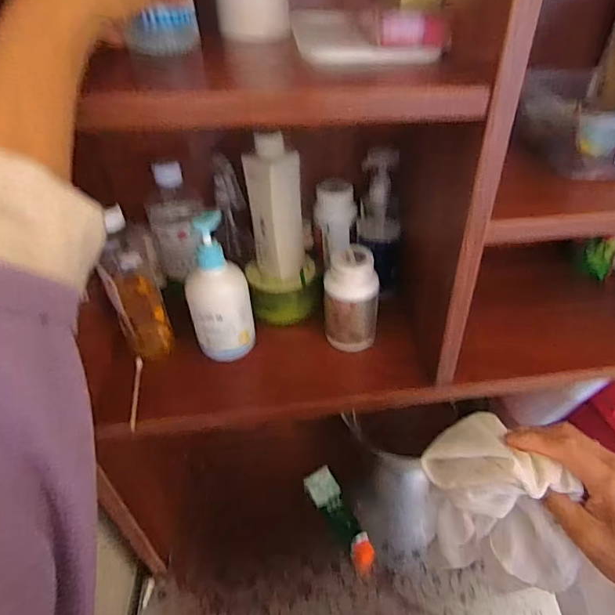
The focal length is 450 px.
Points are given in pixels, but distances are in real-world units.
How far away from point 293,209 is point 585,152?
314mm

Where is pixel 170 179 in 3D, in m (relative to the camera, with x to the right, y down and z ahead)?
(-0.157, -0.150, 0.538)

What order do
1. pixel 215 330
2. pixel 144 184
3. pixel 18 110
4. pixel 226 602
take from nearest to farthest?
pixel 18 110 < pixel 215 330 < pixel 144 184 < pixel 226 602

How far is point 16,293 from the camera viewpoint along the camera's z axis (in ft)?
0.685

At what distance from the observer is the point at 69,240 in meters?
0.232

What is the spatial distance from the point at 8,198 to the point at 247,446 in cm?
70.1

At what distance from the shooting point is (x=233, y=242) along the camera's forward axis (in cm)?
61.0

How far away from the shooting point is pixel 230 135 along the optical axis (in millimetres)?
563

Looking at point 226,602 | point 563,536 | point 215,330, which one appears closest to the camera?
point 563,536

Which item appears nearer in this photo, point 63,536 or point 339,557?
point 63,536

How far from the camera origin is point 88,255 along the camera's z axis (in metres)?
0.250

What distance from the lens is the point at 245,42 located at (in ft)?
1.345

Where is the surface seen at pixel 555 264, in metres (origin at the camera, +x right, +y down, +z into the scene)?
(0.366, -0.064, 0.621)

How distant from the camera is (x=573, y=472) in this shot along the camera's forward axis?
30.0 centimetres

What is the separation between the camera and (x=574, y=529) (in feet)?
1.003

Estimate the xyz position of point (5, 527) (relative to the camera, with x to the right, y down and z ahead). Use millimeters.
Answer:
(-114, 84, 186)

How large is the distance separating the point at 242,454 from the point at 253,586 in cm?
22.4

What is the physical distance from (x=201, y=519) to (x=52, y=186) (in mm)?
631

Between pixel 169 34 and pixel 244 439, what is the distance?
2.173ft

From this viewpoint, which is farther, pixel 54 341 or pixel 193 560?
pixel 193 560

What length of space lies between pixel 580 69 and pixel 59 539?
2.205 feet

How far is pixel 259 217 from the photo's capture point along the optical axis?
1.699 ft

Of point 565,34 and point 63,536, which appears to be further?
point 565,34
